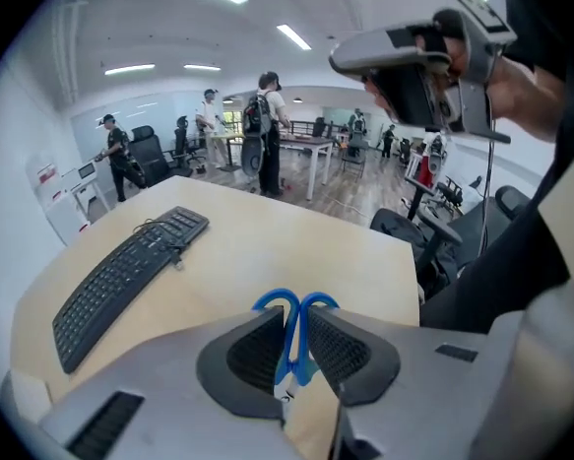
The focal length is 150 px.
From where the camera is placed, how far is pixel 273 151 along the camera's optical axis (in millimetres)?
1595

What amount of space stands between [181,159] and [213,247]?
227.3cm

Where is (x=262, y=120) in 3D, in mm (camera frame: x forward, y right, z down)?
(1291, -251, -1090)

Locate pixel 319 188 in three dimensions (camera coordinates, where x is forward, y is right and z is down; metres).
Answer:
(2.313, 0.518, -0.667)

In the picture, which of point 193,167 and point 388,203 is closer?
point 388,203

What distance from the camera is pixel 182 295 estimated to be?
0.194 metres

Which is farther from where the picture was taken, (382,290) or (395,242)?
(395,242)

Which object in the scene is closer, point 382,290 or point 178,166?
point 382,290

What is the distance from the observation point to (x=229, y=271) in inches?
9.34

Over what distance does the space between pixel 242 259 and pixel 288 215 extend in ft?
0.548

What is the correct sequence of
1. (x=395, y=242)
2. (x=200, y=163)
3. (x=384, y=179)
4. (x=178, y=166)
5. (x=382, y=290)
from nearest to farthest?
(x=382, y=290) → (x=395, y=242) → (x=178, y=166) → (x=384, y=179) → (x=200, y=163)

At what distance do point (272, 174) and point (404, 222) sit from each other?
1.502 m

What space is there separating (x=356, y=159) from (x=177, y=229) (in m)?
3.131

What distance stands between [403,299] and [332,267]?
0.444 ft

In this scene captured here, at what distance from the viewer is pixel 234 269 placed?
0.791 ft

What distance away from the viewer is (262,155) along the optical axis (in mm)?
1498

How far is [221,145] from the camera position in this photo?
2837 millimetres

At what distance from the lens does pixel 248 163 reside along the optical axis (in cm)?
161.3

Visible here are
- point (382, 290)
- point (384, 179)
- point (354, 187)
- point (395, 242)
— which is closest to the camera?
point (382, 290)

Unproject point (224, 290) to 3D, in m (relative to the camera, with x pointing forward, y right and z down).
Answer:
(0.210, -0.096, 0.092)

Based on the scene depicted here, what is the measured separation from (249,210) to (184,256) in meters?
0.194

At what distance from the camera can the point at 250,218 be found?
0.358 m

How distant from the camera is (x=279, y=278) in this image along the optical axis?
231 millimetres
